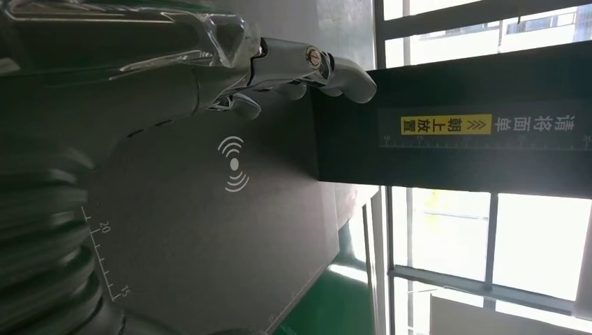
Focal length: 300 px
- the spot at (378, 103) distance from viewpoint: 360 mm
